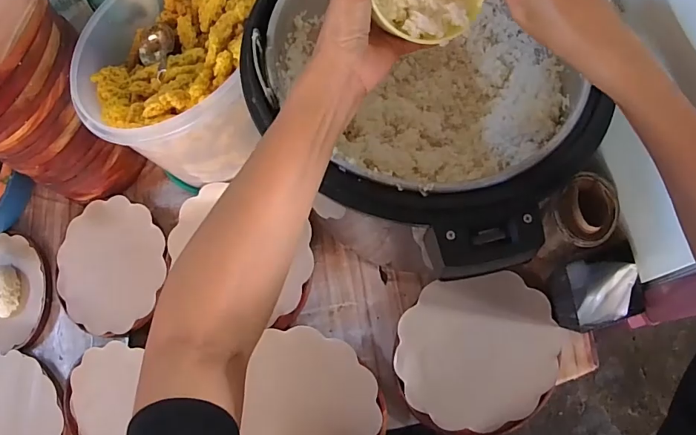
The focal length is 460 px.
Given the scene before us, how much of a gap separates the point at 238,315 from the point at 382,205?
143mm

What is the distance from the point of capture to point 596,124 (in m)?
0.363

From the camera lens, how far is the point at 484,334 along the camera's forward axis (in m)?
0.618

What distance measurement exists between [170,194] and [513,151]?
57.3 centimetres

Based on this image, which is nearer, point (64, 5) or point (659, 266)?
point (659, 266)

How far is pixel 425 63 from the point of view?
587 mm

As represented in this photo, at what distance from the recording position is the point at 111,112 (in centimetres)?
53.2

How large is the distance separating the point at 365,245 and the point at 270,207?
0.353 m

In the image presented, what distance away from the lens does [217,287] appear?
0.273 metres

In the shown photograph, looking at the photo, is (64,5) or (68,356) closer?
(64,5)

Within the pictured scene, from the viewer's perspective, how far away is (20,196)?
2.469ft

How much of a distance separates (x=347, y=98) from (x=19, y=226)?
2.759 feet

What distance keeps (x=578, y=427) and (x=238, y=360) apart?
1.367 metres

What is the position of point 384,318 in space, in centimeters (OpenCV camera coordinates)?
(5.4, 15.1, 67.1)

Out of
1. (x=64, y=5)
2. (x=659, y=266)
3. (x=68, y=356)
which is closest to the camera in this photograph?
(x=659, y=266)

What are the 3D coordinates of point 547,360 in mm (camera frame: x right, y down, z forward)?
(286, 212, 596)

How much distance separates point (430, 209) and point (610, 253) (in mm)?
362

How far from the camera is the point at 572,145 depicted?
36.1 centimetres

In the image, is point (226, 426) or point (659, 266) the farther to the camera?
point (226, 426)

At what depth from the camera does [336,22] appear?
0.296m

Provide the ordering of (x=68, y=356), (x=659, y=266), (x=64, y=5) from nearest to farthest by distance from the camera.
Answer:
1. (x=659, y=266)
2. (x=64, y=5)
3. (x=68, y=356)

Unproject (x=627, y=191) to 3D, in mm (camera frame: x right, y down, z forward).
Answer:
(367, -26, 522)

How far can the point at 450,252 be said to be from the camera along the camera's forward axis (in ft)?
1.170
